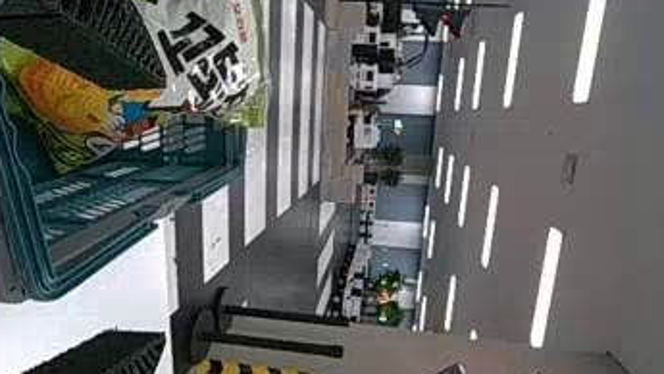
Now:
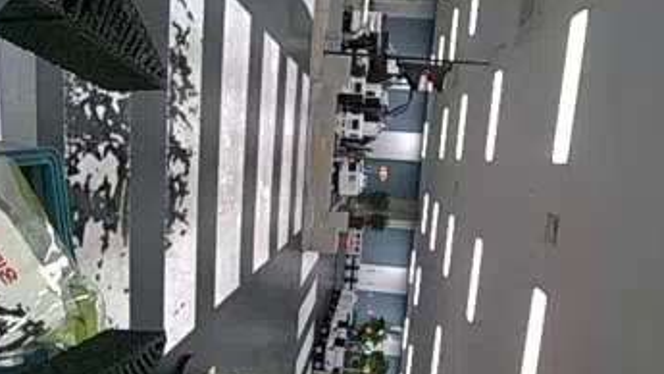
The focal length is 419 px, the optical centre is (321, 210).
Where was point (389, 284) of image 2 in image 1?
[404, 239]
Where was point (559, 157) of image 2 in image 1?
[579, 96]
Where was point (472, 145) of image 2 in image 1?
[489, 93]
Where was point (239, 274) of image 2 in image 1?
[265, 218]
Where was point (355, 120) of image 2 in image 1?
[369, 72]
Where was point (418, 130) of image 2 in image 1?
[433, 82]
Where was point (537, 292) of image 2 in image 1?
[553, 231]
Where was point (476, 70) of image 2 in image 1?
[495, 13]
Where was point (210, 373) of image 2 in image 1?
[243, 305]
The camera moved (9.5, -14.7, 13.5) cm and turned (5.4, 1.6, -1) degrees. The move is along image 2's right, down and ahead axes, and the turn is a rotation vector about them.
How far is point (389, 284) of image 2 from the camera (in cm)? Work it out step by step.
Match in image 1: (404, 239)
Lens distortion: small
Without the rotation = (404, 239) rotated by (-5.4, -1.6, 1) degrees = (392, 280)
Disparity in y = 280 - 284 = -4 px, too small to triangulate
Depth ≈ 1493.2 cm
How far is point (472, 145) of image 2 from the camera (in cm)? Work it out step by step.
Match in image 1: (489, 93)
Lens distortion: small
Without the rotation = (489, 93) rotated by (-5.4, -1.6, 1) degrees = (474, 138)
Disparity in y = 138 - 145 = -7 px, too small to triangulate
Depth ≈ 718.7 cm
